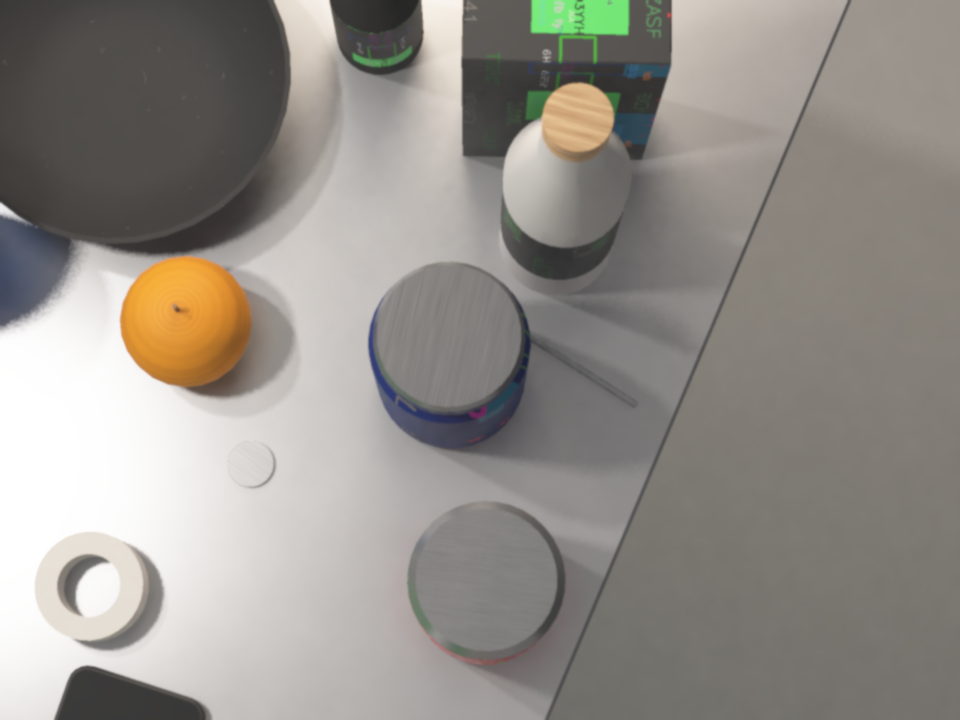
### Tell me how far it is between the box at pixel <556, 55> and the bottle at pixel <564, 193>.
The distance is about 66mm.

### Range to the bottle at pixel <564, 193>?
Close to 921mm.

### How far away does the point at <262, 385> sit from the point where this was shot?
Around 1079mm.

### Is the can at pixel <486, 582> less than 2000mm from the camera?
yes

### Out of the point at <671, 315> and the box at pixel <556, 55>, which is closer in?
That would be the box at pixel <556, 55>.

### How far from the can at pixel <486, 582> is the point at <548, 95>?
~236mm

